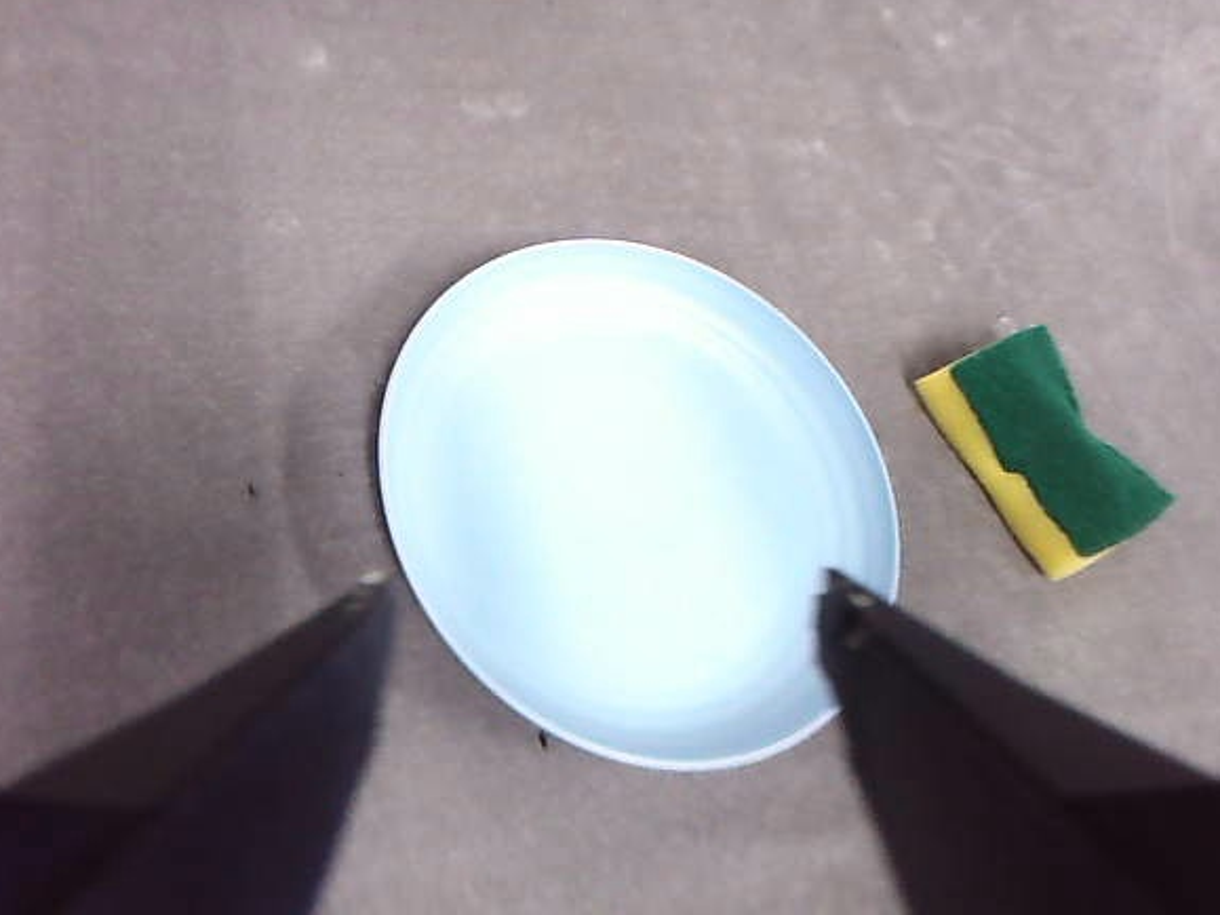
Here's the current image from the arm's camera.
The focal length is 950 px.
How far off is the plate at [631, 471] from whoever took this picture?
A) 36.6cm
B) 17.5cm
A) 36.6cm
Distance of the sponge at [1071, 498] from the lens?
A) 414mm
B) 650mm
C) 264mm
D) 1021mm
A) 414mm
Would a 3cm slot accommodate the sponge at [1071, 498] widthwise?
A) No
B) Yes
A) No
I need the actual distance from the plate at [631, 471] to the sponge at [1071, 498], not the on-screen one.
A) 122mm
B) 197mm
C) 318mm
B) 197mm
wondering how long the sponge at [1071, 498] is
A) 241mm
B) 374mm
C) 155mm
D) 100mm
D) 100mm
